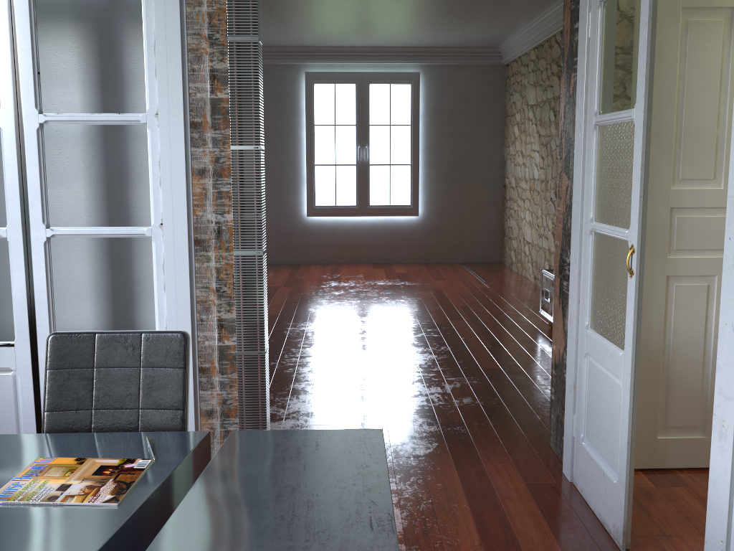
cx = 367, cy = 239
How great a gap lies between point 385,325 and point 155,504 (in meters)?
4.18

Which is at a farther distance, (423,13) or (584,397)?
(423,13)

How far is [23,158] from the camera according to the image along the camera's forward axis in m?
2.40

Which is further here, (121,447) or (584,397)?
(584,397)

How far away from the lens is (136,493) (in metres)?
1.49

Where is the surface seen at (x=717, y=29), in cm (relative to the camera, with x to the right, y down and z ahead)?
(150, -90, 272)

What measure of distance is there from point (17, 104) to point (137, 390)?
1.23 metres

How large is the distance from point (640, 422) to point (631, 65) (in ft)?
5.36

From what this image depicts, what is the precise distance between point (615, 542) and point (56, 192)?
2681 millimetres

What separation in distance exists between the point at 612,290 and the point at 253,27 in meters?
1.68

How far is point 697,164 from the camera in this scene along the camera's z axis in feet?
9.16

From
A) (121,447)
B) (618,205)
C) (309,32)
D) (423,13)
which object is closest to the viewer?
(121,447)

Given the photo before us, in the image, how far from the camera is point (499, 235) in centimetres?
915

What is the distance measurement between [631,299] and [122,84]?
222 cm

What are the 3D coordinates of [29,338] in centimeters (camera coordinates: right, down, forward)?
(-132, 39, 248)

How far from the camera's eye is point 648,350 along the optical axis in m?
2.88

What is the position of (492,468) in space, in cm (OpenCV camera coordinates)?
(59, 108, 298)

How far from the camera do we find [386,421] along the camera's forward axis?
11.6ft

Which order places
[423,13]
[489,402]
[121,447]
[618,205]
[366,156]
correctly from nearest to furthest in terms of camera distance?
[121,447] < [618,205] < [489,402] < [423,13] < [366,156]

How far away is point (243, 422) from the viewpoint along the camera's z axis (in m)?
2.52

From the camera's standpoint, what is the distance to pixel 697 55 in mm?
2736

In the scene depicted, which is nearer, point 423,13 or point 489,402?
point 489,402

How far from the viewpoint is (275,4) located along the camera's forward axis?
634 cm
